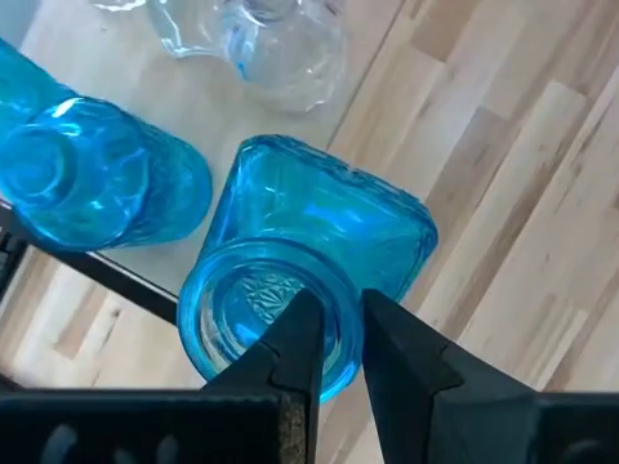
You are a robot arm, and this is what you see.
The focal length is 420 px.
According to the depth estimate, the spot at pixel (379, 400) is 89 mm from the camera.
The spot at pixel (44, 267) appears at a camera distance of 410 mm.
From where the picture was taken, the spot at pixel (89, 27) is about 249 mm away.
